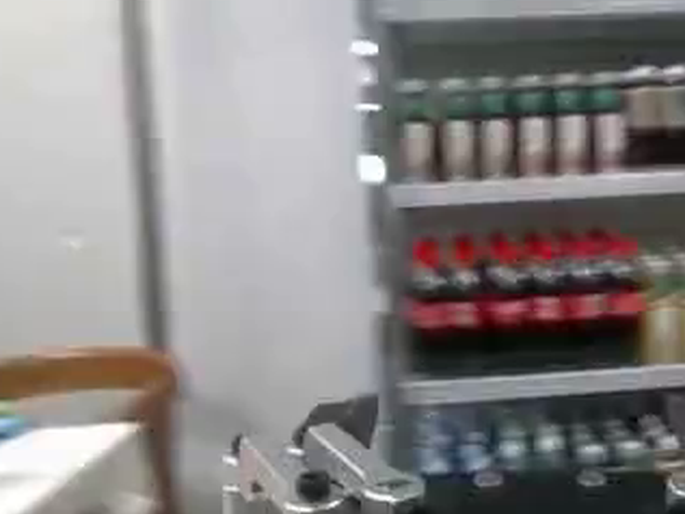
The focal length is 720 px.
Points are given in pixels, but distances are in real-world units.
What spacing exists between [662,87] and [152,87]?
126.6 centimetres

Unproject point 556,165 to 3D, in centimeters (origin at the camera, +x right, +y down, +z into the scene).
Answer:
(40.1, -17.2, 129.0)

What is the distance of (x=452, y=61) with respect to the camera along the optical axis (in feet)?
5.18

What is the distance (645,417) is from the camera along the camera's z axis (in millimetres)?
1385

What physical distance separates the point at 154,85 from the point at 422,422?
1.09 m

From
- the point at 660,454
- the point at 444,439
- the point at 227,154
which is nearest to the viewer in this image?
the point at 660,454

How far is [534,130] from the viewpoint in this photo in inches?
49.93

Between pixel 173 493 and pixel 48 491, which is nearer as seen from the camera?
pixel 48 491

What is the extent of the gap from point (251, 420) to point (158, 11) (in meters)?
1.07

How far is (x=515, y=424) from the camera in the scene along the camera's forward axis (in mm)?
1395

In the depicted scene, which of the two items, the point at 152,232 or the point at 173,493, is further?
the point at 152,232

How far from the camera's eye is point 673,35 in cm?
143.8

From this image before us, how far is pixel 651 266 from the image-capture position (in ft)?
4.12

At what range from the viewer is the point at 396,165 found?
4.317 feet

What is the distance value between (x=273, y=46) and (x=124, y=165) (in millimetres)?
484

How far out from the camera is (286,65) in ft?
6.10

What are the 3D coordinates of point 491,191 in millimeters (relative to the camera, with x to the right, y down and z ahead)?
(269, -118, 1259)

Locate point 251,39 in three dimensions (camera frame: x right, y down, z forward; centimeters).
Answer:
(-22.2, -55.3, 187.1)

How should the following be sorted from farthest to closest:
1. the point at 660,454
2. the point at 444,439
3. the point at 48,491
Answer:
1. the point at 444,439
2. the point at 660,454
3. the point at 48,491

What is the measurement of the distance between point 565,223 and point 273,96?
0.81 meters

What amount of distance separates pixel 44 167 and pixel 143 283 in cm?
38.7

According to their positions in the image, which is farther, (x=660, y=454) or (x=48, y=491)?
(x=660, y=454)

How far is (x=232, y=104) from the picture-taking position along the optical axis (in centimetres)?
189.2
